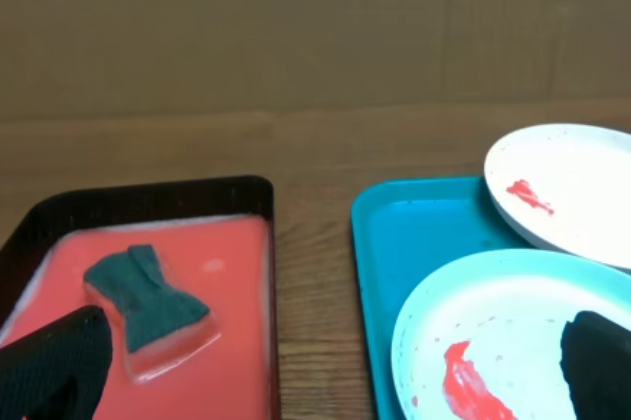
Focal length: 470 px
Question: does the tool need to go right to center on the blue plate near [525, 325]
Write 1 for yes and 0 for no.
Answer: 1

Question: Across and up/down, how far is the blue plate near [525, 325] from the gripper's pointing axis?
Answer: 0.120 metres right; 0.150 metres down

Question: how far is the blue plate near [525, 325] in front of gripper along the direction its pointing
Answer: 0.152 metres

